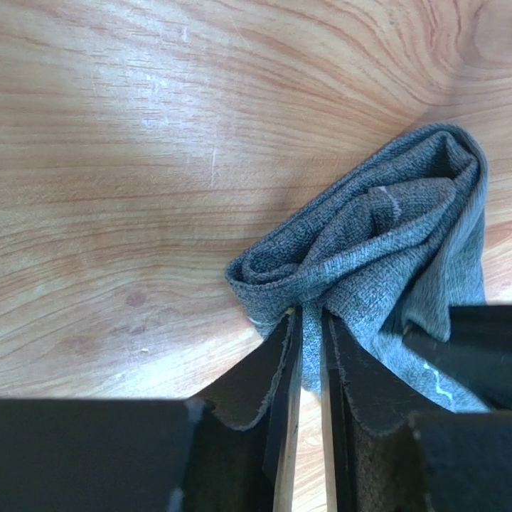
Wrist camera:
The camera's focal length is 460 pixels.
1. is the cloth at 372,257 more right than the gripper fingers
Yep.
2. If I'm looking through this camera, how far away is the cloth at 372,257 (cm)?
Around 14.0cm.
